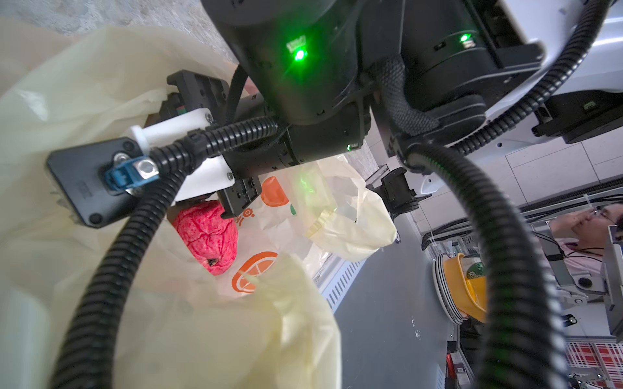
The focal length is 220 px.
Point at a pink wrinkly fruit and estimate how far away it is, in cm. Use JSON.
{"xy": [208, 234], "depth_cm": 20.5}
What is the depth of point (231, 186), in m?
0.178
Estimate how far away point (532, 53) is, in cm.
10.5
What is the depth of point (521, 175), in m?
0.605
